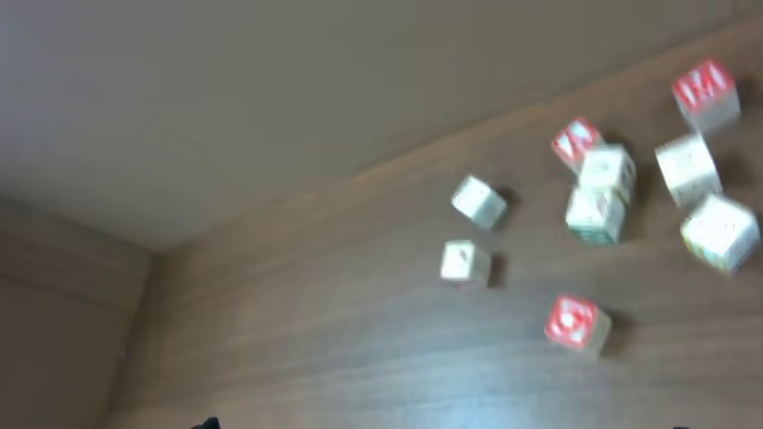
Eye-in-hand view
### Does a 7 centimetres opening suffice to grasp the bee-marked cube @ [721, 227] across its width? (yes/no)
yes

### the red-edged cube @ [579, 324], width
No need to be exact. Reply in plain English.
The real width of the red-edged cube @ [579, 324] is roughly 4 centimetres.

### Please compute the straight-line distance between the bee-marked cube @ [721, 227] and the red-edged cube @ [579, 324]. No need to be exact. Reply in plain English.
The bee-marked cube @ [721, 227] and the red-edged cube @ [579, 324] are 10 centimetres apart.

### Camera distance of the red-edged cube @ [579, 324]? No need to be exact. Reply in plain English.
Looking through the camera, the red-edged cube @ [579, 324] is about 33 centimetres away.

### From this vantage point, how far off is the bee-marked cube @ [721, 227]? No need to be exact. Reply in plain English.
The bee-marked cube @ [721, 227] appears at a camera distance of 30 centimetres.

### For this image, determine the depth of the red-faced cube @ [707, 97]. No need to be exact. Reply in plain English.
The depth of the red-faced cube @ [707, 97] is 33 centimetres.

